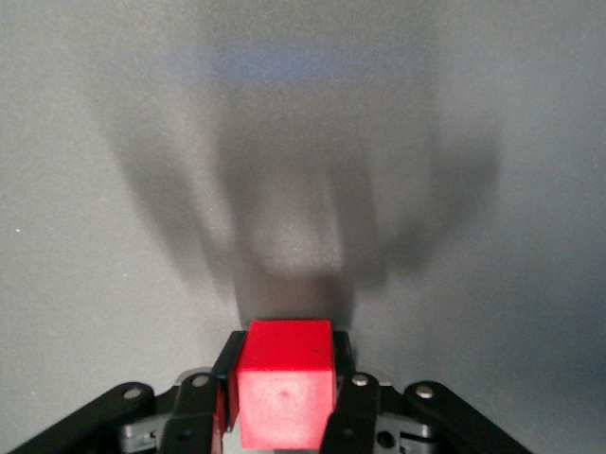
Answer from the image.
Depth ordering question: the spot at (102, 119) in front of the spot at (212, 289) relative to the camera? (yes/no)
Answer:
yes
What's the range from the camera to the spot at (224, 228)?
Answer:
The depth is 14.3 cm.
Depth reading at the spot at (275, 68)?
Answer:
12.2 cm, roughly.
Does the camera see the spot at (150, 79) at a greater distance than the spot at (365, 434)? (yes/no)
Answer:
yes
